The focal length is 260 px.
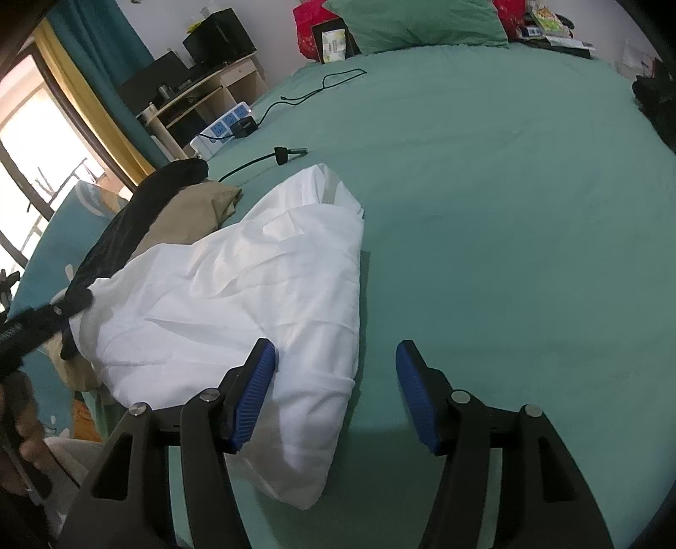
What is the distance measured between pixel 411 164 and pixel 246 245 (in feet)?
0.593

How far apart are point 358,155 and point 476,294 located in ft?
0.704

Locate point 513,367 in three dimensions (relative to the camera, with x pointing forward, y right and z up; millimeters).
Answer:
(109, 95, -47)

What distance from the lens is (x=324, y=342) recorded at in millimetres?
115

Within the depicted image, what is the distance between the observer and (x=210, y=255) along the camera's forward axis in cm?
17.7

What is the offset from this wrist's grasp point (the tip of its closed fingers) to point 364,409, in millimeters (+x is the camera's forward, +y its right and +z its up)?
(-1, 14, -34)

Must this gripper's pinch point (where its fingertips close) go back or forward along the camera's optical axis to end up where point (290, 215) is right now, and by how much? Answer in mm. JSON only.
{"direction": "forward", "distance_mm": 31}

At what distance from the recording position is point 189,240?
269 mm

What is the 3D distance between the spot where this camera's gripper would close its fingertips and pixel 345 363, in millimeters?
12

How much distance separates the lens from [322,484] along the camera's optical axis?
0.097 metres

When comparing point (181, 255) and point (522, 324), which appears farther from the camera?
point (181, 255)

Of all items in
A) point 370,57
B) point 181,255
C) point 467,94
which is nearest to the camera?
point 181,255

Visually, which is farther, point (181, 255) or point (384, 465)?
point (181, 255)

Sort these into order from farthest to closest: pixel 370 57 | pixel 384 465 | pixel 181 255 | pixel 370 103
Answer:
pixel 370 57
pixel 370 103
pixel 181 255
pixel 384 465

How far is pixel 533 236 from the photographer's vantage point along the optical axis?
5.62 inches

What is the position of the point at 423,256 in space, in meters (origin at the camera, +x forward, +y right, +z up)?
(0.170, 0.060, 0.016)

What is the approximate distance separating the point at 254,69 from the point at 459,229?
1.866 metres

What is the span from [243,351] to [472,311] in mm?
128

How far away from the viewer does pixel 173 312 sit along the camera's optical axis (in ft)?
0.503

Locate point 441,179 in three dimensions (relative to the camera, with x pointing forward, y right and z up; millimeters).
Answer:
(207, 95, 90)

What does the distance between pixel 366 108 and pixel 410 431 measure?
0.442m

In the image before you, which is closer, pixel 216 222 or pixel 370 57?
pixel 216 222

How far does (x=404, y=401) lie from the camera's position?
0.404ft

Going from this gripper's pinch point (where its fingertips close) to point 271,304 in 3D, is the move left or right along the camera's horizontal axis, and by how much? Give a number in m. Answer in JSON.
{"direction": "left", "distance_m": 0.035}

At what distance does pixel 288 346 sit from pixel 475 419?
0.083 meters

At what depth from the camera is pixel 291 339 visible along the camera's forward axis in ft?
0.380

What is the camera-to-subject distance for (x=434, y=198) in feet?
0.647
